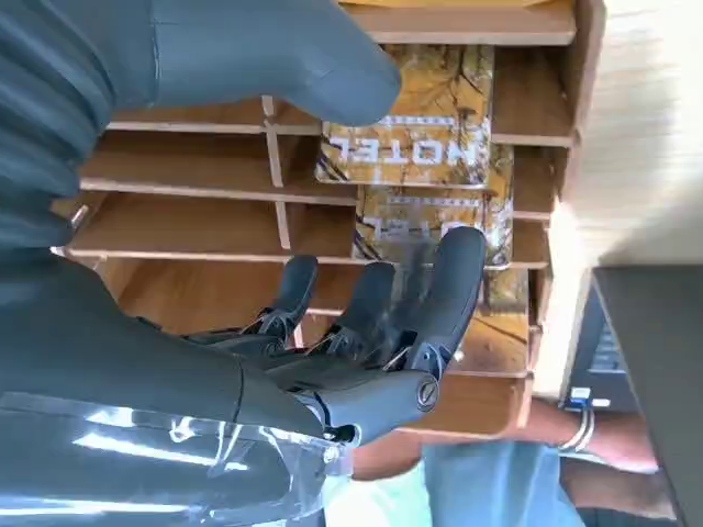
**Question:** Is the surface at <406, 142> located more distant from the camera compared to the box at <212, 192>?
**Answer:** no

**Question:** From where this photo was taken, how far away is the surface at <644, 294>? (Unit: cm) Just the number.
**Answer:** 28.1

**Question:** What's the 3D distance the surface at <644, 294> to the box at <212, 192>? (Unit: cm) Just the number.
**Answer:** 25.8

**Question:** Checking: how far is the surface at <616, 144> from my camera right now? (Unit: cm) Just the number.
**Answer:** 24.7

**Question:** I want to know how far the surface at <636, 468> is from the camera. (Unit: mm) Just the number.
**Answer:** 492

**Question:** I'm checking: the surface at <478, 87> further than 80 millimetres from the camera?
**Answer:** yes

